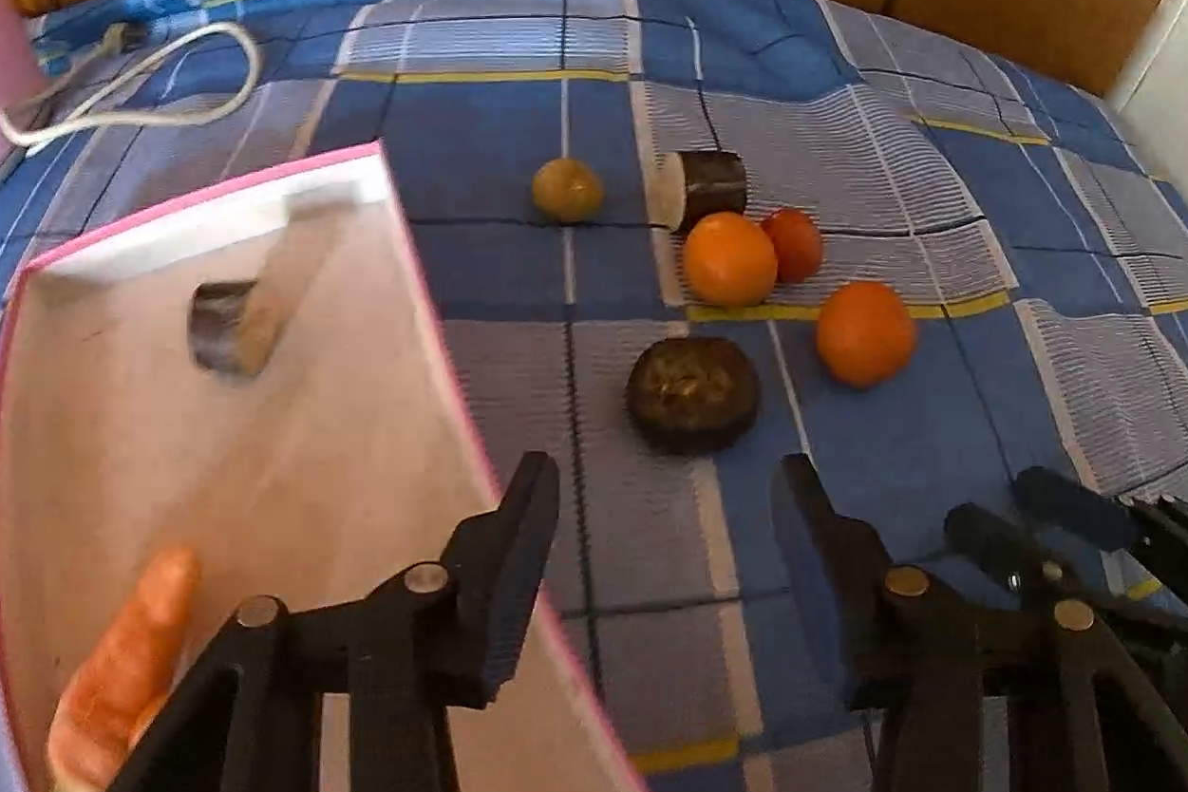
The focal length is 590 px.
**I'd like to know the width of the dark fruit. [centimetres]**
around 4.3 cm

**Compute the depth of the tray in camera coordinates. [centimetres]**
around 17.8 cm

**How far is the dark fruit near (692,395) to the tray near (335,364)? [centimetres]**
around 12.2 cm

